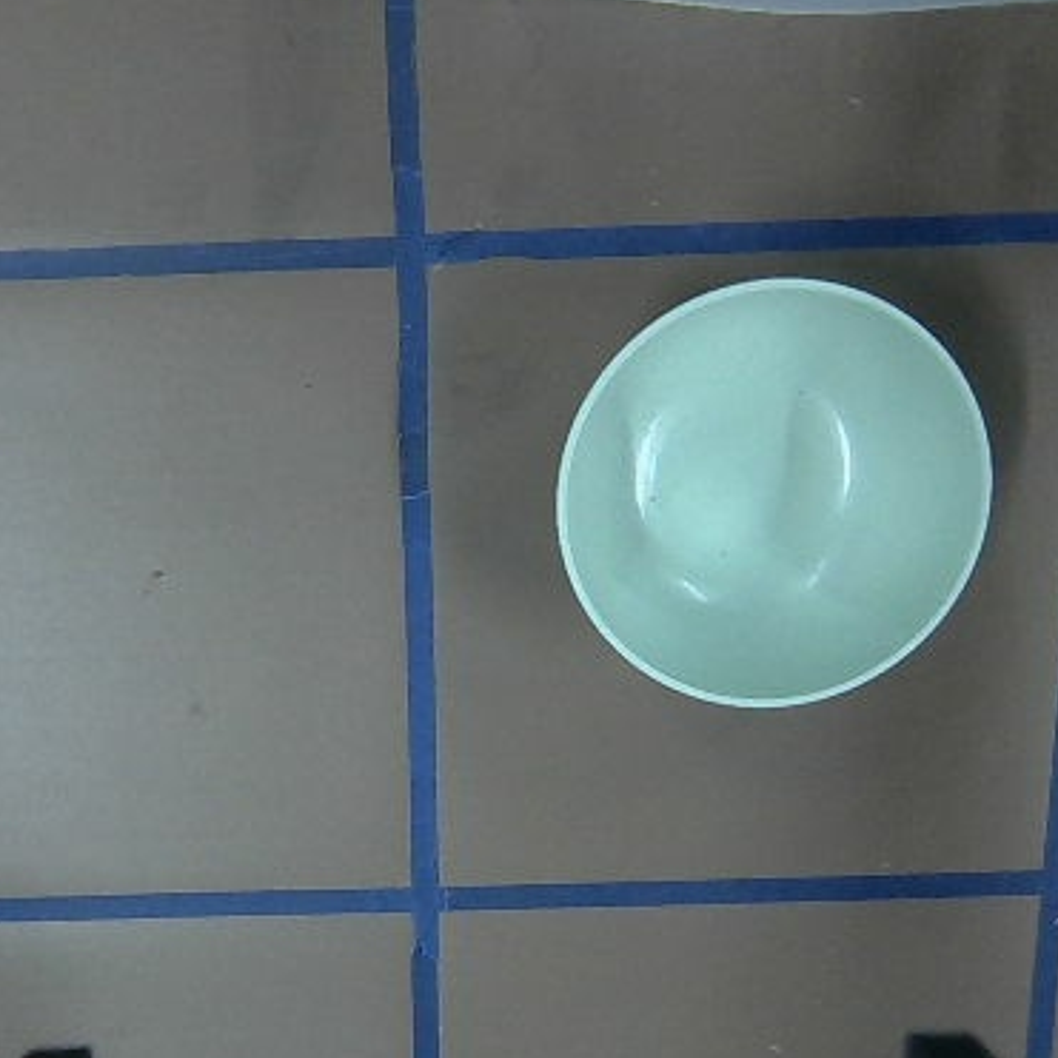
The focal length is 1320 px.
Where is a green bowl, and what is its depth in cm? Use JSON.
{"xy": [777, 457], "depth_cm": 45.9}
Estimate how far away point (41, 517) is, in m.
0.468
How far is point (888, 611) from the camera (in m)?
0.436
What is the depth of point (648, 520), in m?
0.463
